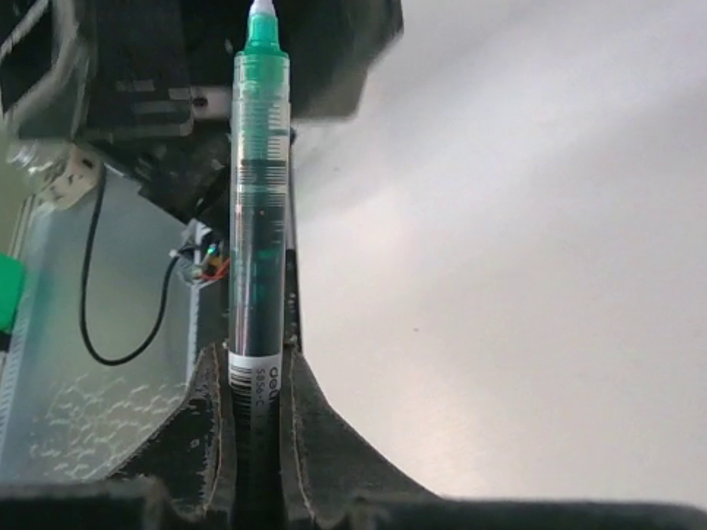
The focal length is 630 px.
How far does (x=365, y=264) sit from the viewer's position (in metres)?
0.522

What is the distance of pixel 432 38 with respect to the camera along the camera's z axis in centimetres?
60.2

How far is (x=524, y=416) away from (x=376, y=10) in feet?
0.948

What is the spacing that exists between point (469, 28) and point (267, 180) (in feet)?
1.735

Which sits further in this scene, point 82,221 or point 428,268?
point 82,221

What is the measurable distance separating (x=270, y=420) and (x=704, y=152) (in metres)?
0.386

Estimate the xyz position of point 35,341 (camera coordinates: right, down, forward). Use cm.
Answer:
(-42.4, 10.2, 78.9)

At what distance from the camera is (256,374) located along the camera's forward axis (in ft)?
0.347

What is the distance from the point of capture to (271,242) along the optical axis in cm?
10.2

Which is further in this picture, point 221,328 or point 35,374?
point 35,374

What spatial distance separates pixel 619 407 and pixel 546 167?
17.8 centimetres

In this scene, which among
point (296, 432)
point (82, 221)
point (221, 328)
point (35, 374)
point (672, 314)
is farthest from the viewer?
point (82, 221)

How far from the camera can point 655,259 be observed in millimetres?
393

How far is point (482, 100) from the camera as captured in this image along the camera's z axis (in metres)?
0.531

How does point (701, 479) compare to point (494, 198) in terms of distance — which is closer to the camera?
point (701, 479)

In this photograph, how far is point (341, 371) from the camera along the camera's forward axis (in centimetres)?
48.5

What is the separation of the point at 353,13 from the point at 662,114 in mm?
329

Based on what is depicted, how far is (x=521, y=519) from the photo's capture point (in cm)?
3.5

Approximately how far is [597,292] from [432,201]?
153mm

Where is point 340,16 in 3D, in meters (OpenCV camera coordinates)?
(-0.004, -0.068, 0.178)

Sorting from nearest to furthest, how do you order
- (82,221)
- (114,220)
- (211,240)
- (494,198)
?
(494,198) < (211,240) < (114,220) < (82,221)

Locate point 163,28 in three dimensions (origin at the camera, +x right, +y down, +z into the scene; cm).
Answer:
(-6.4, -7.9, 20.7)

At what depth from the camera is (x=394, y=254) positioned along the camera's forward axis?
508 millimetres
